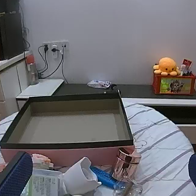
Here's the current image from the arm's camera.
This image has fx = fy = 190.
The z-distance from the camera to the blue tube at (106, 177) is 0.32 m.
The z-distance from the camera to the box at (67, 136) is 0.46 m.
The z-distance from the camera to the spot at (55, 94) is 1.48 m.
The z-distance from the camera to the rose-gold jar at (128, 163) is 0.31 m.
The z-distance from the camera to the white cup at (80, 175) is 0.27 m.
